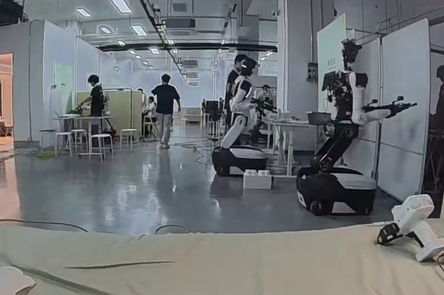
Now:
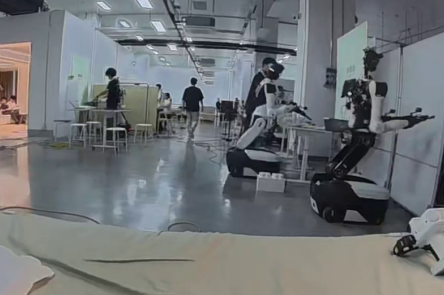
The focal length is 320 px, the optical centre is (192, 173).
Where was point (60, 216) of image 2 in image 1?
[49, 226]
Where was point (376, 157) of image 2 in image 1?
[361, 147]
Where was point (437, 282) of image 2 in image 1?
[422, 269]
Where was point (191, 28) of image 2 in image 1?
[172, 30]
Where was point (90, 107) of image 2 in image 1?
[74, 115]
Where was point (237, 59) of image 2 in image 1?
[219, 59]
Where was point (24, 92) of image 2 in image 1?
[8, 104]
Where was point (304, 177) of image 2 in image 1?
[290, 172]
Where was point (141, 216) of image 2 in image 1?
[132, 221]
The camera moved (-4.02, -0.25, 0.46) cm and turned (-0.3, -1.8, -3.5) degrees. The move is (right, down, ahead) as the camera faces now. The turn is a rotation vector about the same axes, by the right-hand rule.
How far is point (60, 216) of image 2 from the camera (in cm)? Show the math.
Same point in image 1: (49, 226)
Lens distortion: too large to triangulate
Estimated depth ≈ 233.5 cm
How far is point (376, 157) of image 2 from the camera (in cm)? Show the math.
Same point in image 1: (361, 147)
Lens distortion: too large to triangulate
Estimated depth ≈ 349.6 cm
